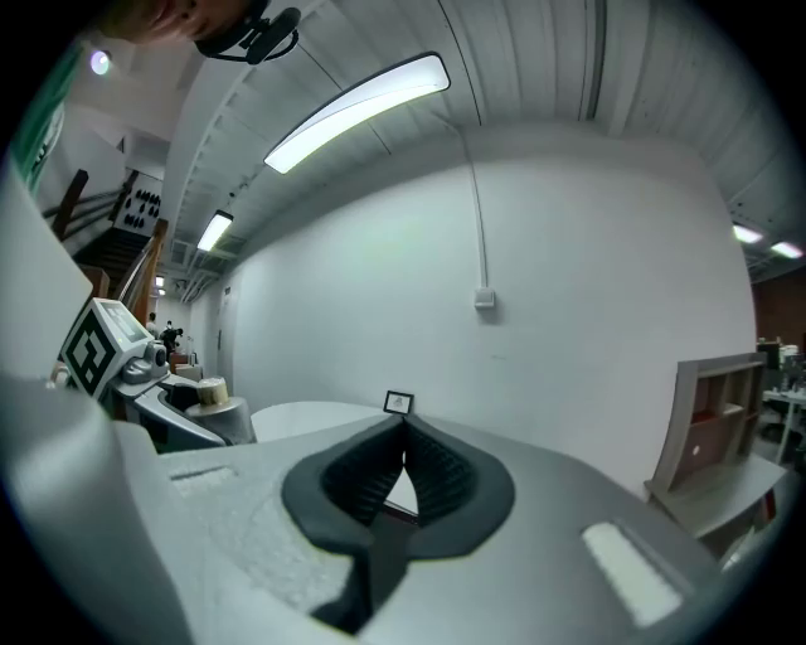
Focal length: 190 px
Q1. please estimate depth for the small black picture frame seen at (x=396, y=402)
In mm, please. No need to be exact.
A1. 940mm

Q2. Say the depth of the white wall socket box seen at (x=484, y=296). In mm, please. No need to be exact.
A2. 792mm

